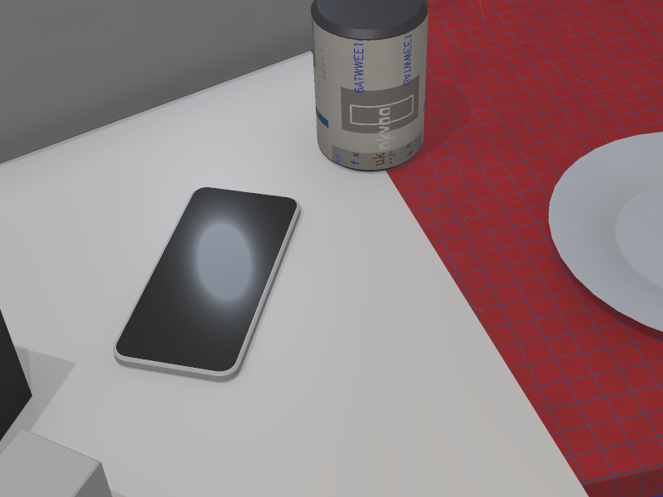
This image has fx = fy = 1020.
the can at [370, 80] → the phone at [209, 285] length: 16.2 centimeters
camera proximity point [376, 152] vs point [151, 388]: point [151, 388]
3D dist point [151, 388] to point [565, 134]: 34.4 centimeters
depth reading for the phone at [209, 285]: 60.4 centimeters
the can at [370, 80] z-depth: 63.5 centimeters
